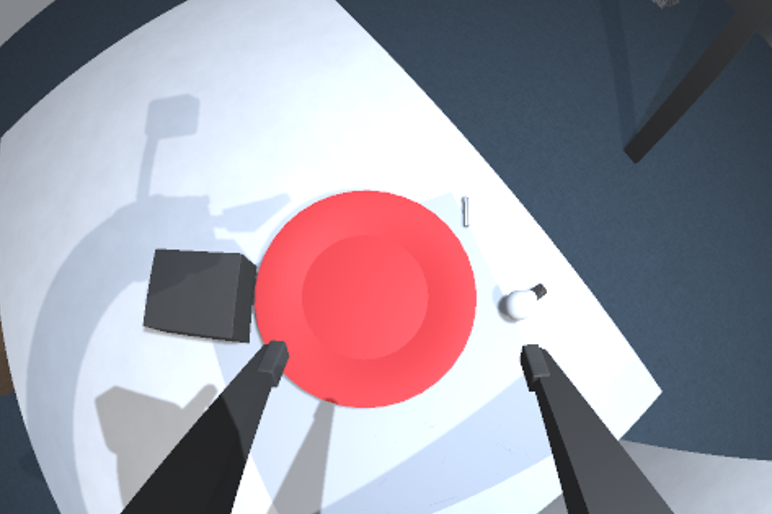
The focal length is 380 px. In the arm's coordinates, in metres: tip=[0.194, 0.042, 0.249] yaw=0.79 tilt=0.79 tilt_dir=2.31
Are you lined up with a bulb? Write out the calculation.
Bulb: at (523, 302)
Spot straight below the gripper: (400, 366)
Offset right in the image ≈ 0.140 m
Offset up in the image ≈ 0.071 m
Image right, in the arm's axes = (cos(yaw), sin(yaw)) = (cos(0.79), sin(0.79)) = (0.704, 0.710)
Image up, in the arm's axes = (-sin(yaw), cos(yaw)) = (-0.710, 0.704)
Move = offset right · image right + offset up · image up = 0.140 · (0.704, 0.710) + 0.071 · (-0.710, 0.704) = (0.048, 0.149) m
Target = tip + move = (0.194, 0.042) + (0.048, 0.149) = (0.242, 0.191) m
Length of the move = √(0.048² + 0.149²) = 0.157 m
Lined up (within 0.02 m)? 0.157 ≥ 0.02, so no
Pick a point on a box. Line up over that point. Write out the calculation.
Box: at (201, 294)
Spot straight below the gripper: (400, 366)
Offset right in the image ≈ -0.232 m
Offset up in the image ≈ 0.062 m
Image right, in the arm's axes = (cos(yaw), sin(yaw)) = (cos(0.79), sin(0.79)) = (0.704, 0.710)
Image up, in the arm's axes = (-sin(yaw), cos(yaw)) = (-0.710, 0.704)
Move = offset right · image right + offset up · image up = -0.232 · (0.704, 0.710) + 0.062 · (-0.710, 0.704) = (-0.207, -0.121) m
Target = tip + move = (0.194, 0.042) + (-0.207, -0.121) = (-0.013, -0.079) m
Length of the move = √((-0.207)² + (-0.121)²) = 0.240 m
Lined up already (within 0.02 m)? 0.240 ≥ 0.02, so no
